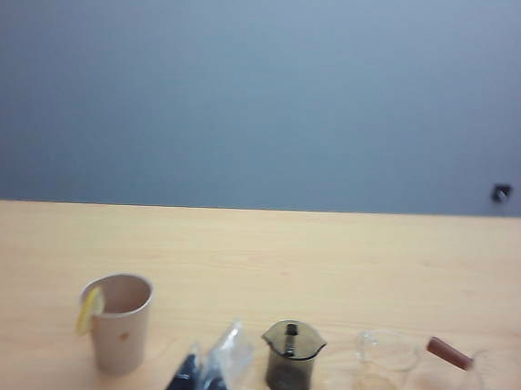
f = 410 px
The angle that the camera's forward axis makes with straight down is 65°.
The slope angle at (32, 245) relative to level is 0°.
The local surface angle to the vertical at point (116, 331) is 8°.
